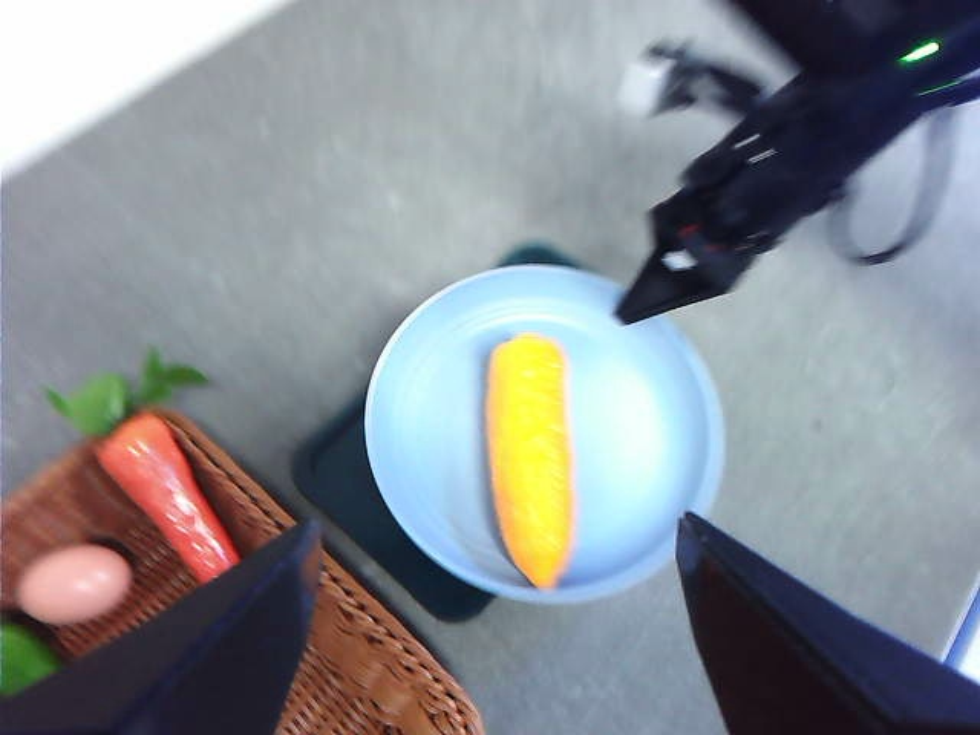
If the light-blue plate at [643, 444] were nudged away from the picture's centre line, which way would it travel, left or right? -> right
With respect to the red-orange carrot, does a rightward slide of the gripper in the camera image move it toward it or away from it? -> away from it
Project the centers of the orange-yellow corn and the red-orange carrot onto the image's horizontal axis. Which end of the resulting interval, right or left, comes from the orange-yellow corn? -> right
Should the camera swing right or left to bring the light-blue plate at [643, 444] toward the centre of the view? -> right
